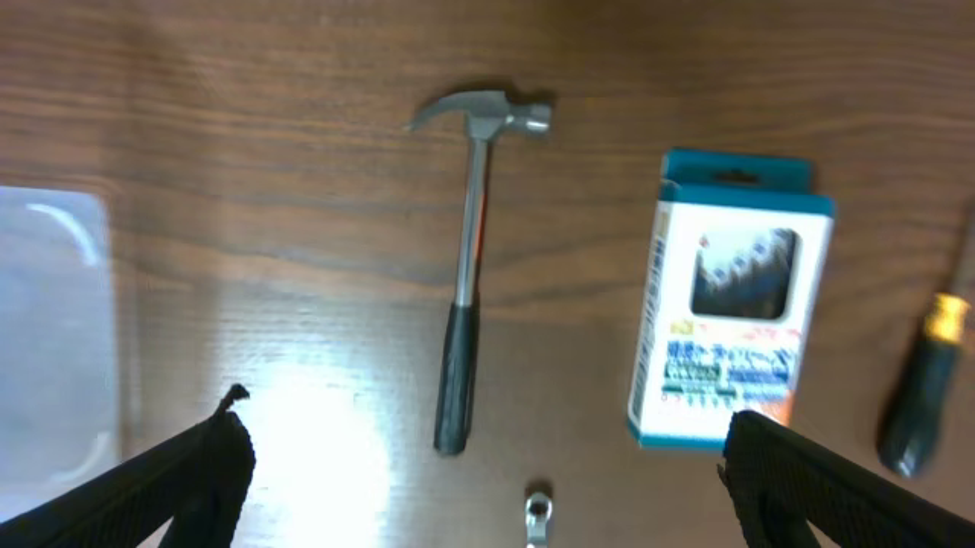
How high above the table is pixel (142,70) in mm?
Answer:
It's 0 millimeters up.
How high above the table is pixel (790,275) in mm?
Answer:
Its height is 21 millimeters.
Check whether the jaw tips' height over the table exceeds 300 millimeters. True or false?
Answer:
False.
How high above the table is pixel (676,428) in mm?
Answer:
Its height is 23 millimeters.
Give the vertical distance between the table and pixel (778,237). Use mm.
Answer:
It's 17 millimeters up.
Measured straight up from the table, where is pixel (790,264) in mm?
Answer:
Its height is 20 millimeters.
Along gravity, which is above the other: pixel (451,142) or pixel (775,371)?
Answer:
It's pixel (775,371).
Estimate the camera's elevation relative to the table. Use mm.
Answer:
The camera is at 248 millimeters.
